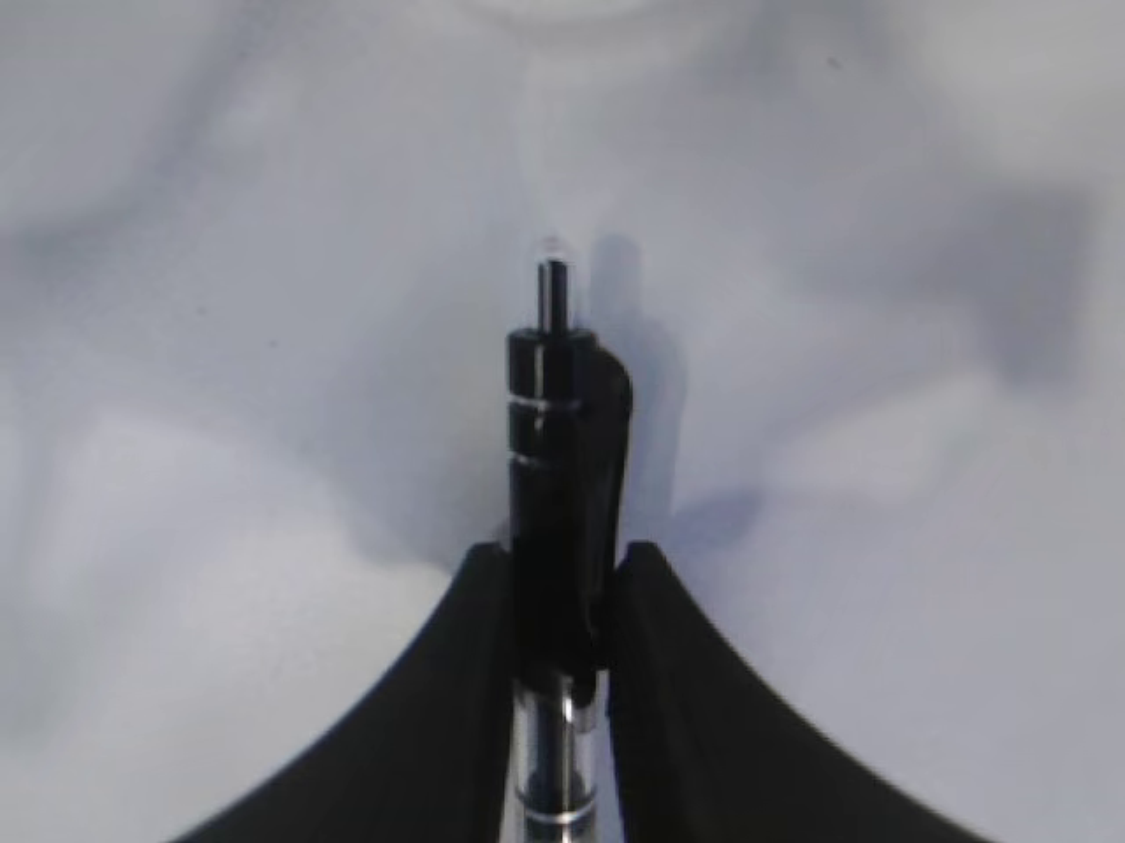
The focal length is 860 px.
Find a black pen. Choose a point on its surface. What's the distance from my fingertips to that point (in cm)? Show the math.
Where the fingertips would meet: at (557, 568), depth ~ 12.1 cm
Black pen: at (559, 457), depth ~ 10.6 cm
Ahead = object depth - fingertip depth = 10.6 - 12.1 = -1.5 cm
Right of the fingertips ~ 0.0 cm
Down from the fingertips ~ -1.7 cm
Straight-line distance = sqrt(ahead**2 + right**2 + down**2) = sqrt((-1.5)**2 + 0.0**2 + (-1.7)**2) = 2.3 cm
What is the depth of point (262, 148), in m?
0.117
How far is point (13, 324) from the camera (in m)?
0.121
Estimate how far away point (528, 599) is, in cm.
11.0
